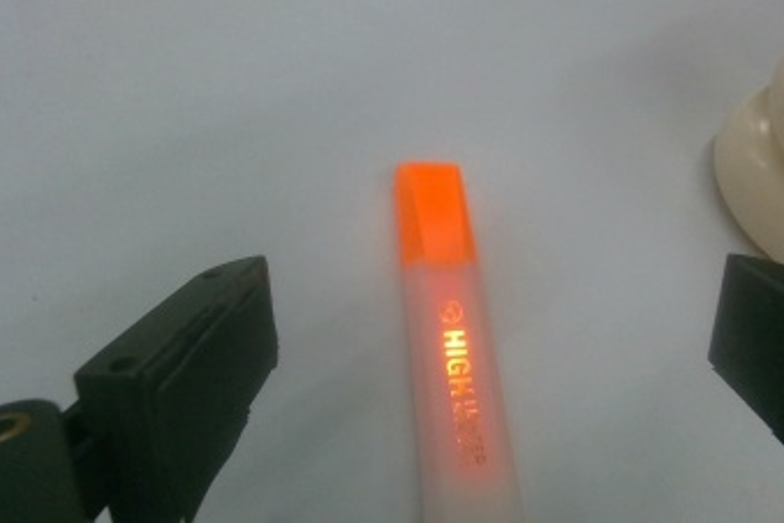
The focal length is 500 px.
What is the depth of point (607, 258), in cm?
18.6
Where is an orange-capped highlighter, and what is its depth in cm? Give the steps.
Position in the image: (470, 487)
Opposite edges: (410, 347), (489, 339)
Apparent span = sqrt((489 - 410)^2 + (347 - 339)^2) = 79 px
Actual span: about 2.3 cm
Depth = focal length * actual span / apparent span = 500 * 2.3 / 79 = 14.6 cm
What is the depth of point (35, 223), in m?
0.15
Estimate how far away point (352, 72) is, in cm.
20.6
